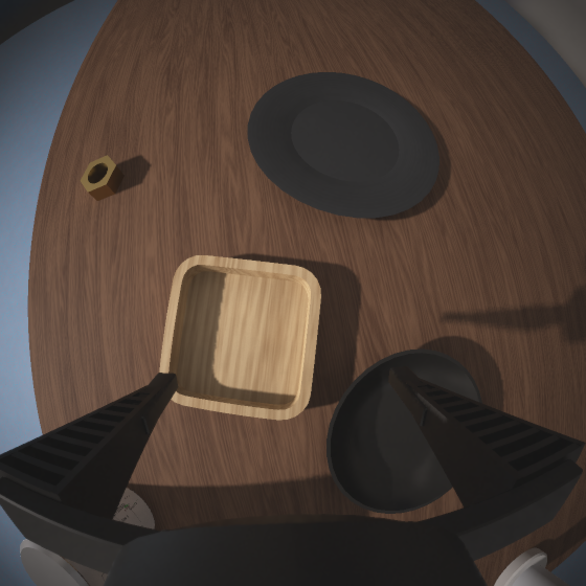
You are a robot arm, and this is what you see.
Prompt: From this vantage point, how far off is pixel 190,459? No need to be exact. Reply in plain English.
Response: Depth: 21 cm.

Prompt: Which is the far one, the bowl @ 389,437 or the plate @ 343,144? Reply in plain English.
Response: The plate is further away.

Prompt: The bowl @ 389,437 and the nut @ 97,173: distance? No need to be exact. Reply in plain English.
Response: They're about 38 cm apart.

Prompt: Tell me the distance from the viewpoint to the tray @ 242,336. No need to be exact. Reply in plain English.
Response: Its depth is about 23 cm.

Prompt: Tell me the distance from the viewpoint to the nut @ 97,173. No need to be exact. Reply in plain English.
Response: It's 24 cm away.

Prompt: Find which of pixel 34,88 and pixel 418,142 lies farther from the camera. Reply in plain English.
Response: I think pixel 34,88.

